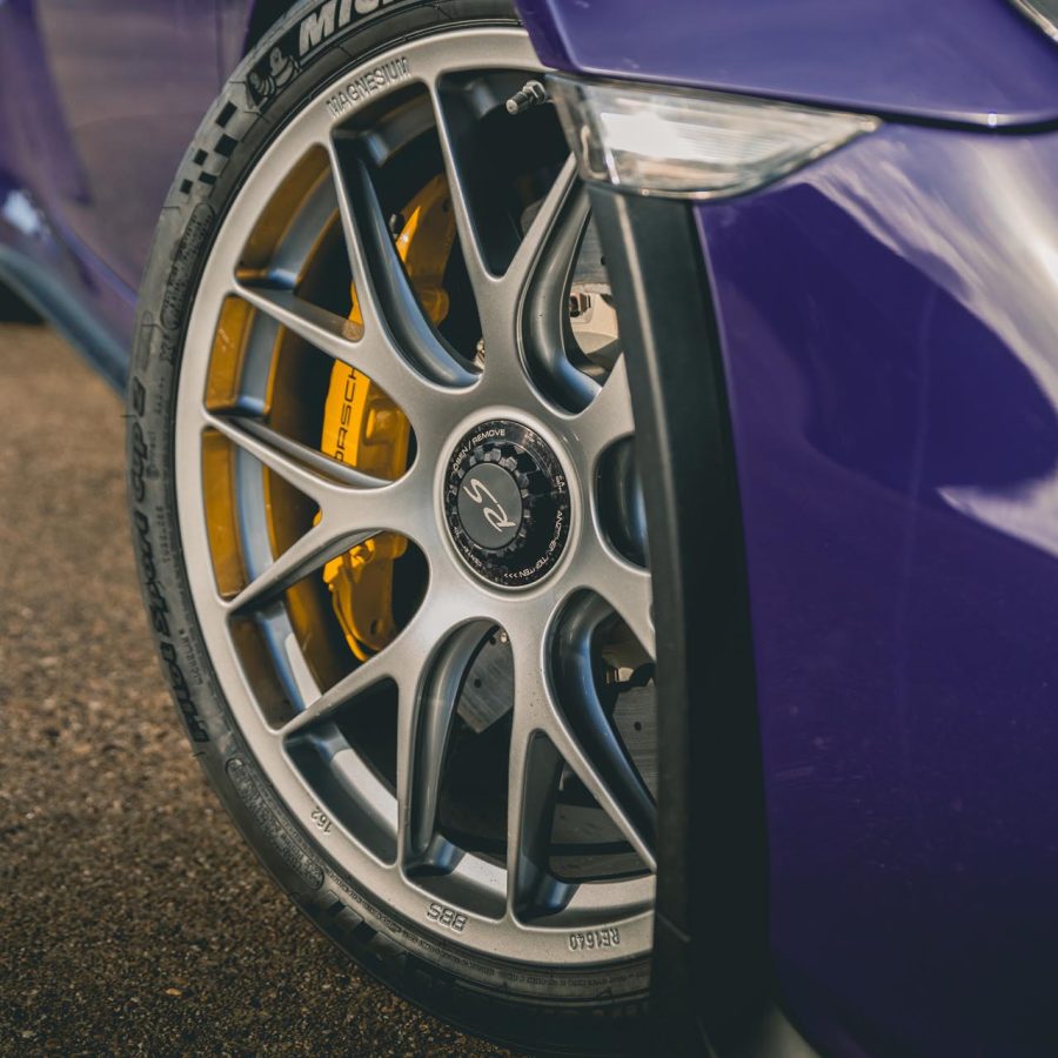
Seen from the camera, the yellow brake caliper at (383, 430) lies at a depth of 142.9 centimetres.
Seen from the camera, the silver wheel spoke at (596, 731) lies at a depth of 127.6 centimetres.
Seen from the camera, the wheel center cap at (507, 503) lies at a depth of 124.1 centimetres.
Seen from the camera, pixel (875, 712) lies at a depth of 107.5 centimetres.
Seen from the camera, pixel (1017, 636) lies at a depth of 103.3 centimetres.
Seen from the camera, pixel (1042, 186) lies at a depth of 103.0 centimetres.
